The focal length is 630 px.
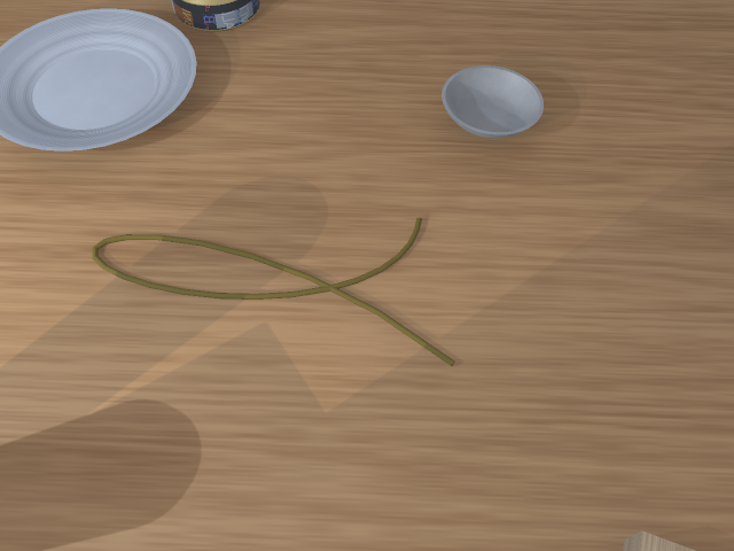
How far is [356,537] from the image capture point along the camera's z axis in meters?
0.354

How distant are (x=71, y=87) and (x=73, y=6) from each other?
5.02 inches

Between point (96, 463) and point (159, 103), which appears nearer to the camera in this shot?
point (96, 463)

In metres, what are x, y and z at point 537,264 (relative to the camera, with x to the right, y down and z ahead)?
(0.124, -0.008, 0.463)

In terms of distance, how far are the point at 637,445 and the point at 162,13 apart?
1.835 feet

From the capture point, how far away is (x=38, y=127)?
506 mm

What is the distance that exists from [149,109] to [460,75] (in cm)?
26.6

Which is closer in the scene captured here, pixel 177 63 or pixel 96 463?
pixel 96 463

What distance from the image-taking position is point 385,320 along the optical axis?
43.0cm

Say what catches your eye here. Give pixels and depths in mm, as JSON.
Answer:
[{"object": "bowl", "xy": [492, 101], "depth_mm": 552}, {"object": "plate", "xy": [85, 79], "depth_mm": 548}]

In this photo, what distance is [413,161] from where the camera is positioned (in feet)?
1.689

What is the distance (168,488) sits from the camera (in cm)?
36.4

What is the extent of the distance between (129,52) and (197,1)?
0.256 feet

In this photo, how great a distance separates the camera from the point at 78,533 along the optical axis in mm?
348

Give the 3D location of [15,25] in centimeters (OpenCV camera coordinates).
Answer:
(-33.7, -23.9, 59.2)

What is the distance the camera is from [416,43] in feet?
1.965

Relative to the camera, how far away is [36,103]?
20.84 inches
